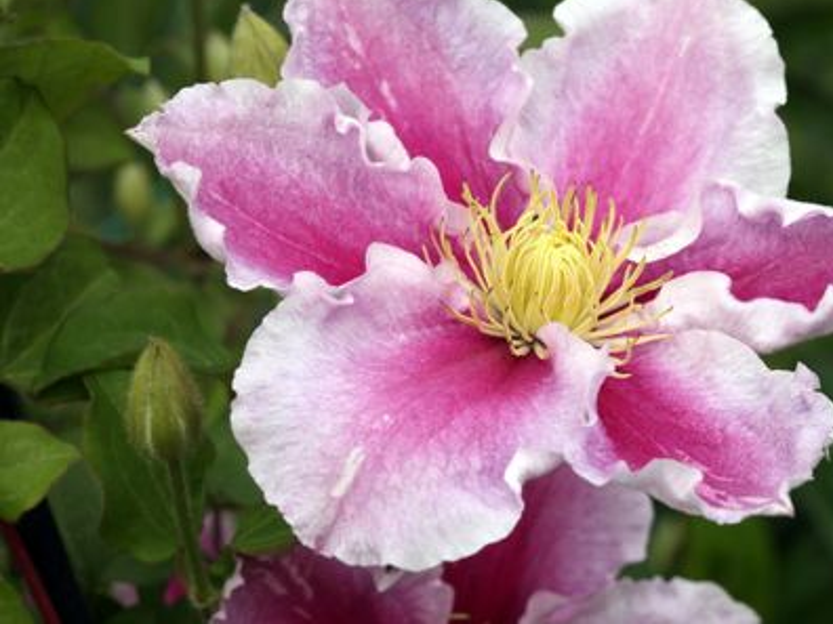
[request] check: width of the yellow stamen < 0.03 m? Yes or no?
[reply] No.
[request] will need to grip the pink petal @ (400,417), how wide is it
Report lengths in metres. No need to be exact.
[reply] Maybe 0.05 m.
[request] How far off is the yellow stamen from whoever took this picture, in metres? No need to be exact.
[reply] About 0.49 m.
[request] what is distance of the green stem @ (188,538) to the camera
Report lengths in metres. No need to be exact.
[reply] Its depth is about 0.47 m.
